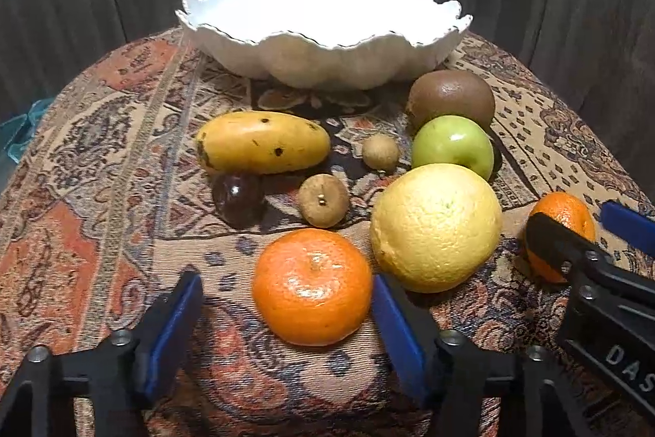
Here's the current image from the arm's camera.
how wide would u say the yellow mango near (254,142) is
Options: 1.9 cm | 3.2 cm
3.2 cm
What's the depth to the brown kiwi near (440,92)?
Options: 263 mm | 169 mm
169 mm
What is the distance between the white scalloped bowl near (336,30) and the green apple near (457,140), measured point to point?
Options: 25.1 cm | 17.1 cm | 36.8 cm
25.1 cm
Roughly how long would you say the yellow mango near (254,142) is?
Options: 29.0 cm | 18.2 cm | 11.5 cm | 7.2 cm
7.2 cm
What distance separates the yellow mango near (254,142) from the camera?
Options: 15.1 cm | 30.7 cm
15.1 cm
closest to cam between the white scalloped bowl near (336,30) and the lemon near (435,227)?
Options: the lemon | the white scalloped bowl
the lemon
